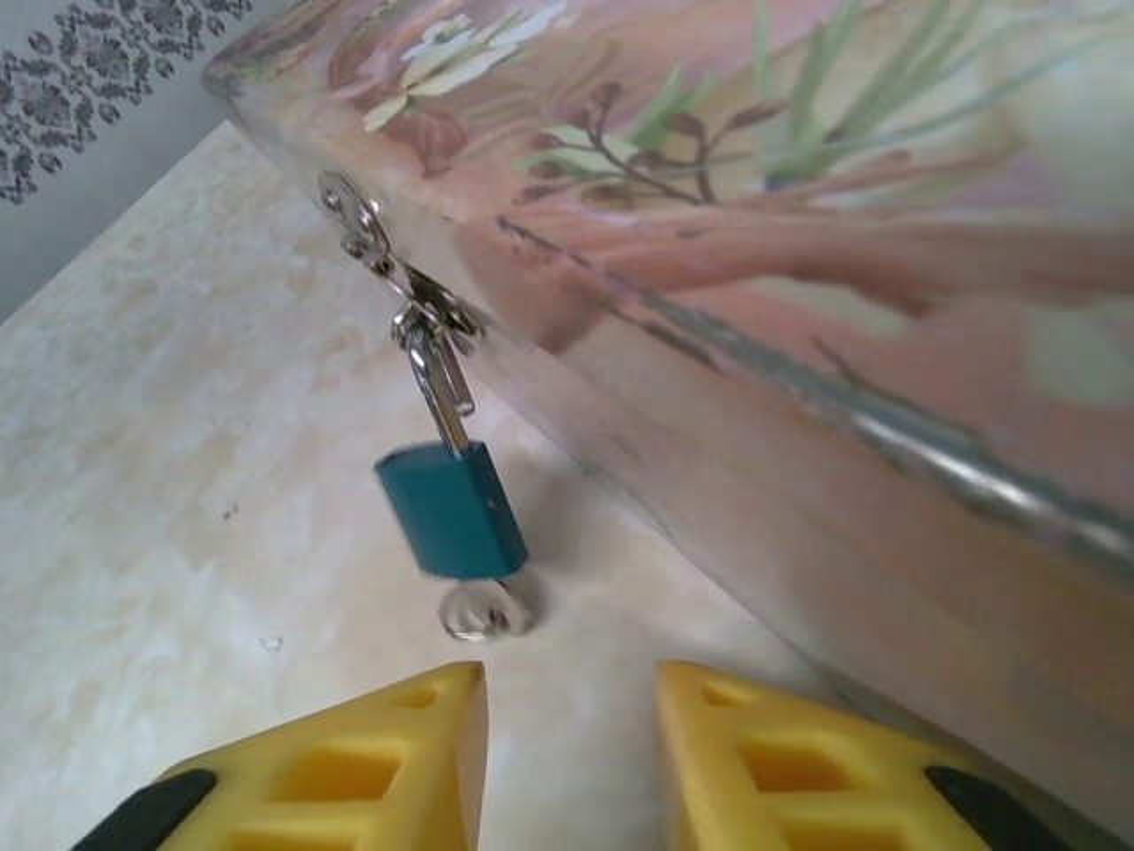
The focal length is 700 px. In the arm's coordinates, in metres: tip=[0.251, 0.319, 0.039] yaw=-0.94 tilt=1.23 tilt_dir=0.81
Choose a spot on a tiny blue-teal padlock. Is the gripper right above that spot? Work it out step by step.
Tiny blue-teal padlock: pixel (443, 486)
Where the gripper would land: (651, 759)
Offset right in the image ≈ -0.022 m
Offset up in the image ≈ 0.038 m
Image right, in the arm's axes = (cos(yaw), sin(yaw)) = (cos(-0.94), sin(-0.94)) = (0.590, -0.808)
Image up, in the arm's axes = (-sin(yaw), cos(yaw)) = (0.808, 0.590)
Move = offset right × image right + offset up × image up = -0.022 × (0.590, -0.808) + 0.038 × (0.808, 0.590) = (0.018, 0.040) m
New position = tip + move = (0.251, 0.319) + (0.018, 0.040) = (0.269, 0.359) m
Distance to move = √(0.018² + 0.040²) = 0.044 m
Lined up (within 0.02 m)? 0.044 ≥ 0.02, so no
